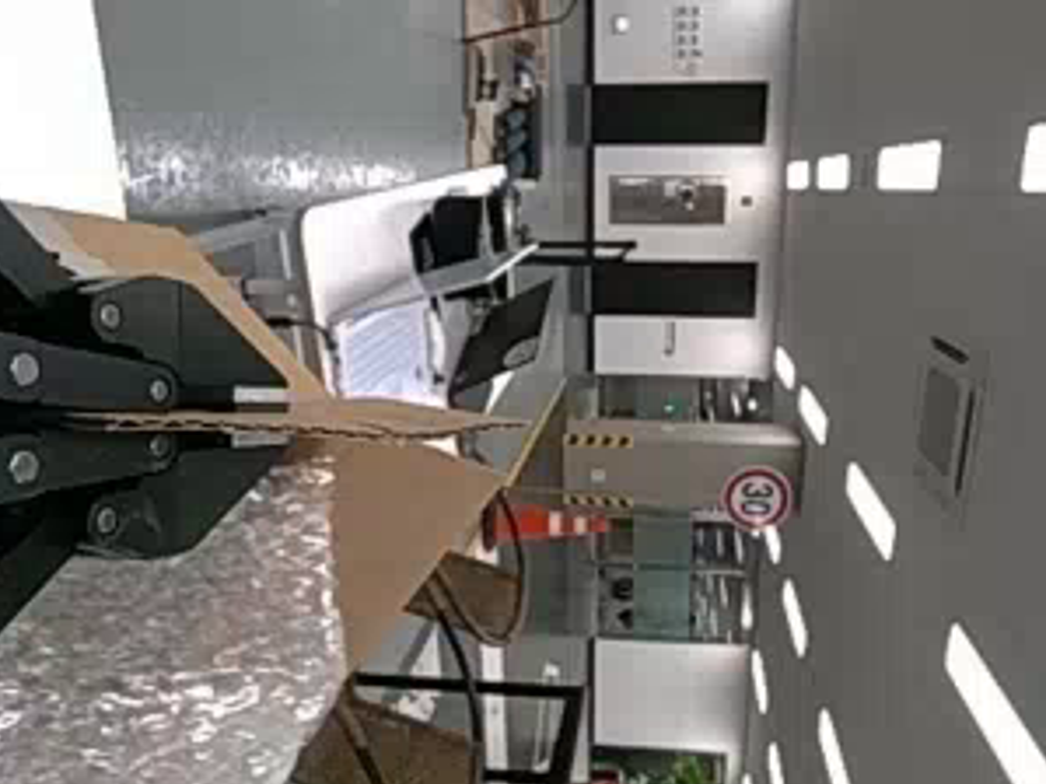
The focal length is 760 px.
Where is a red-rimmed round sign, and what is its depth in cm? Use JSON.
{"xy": [757, 488], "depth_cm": 526.5}
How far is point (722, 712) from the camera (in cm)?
1197.9
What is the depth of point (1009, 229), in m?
3.419
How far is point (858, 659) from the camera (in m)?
5.698
